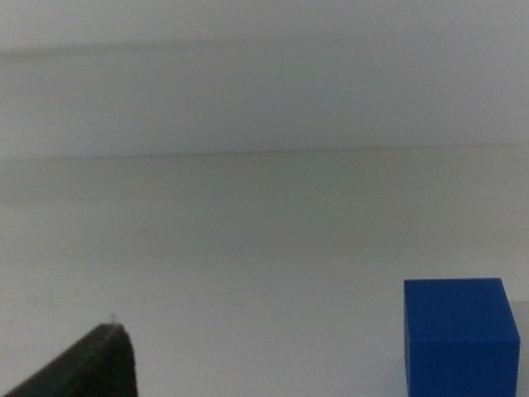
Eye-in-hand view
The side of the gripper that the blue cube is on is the right.
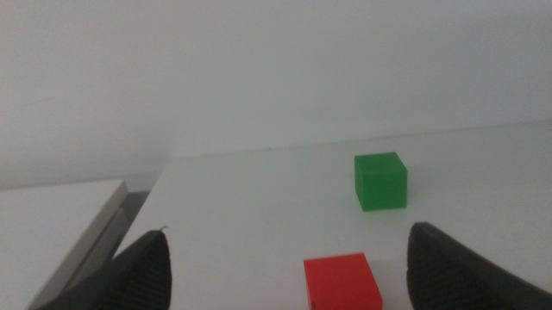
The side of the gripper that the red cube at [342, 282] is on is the right.
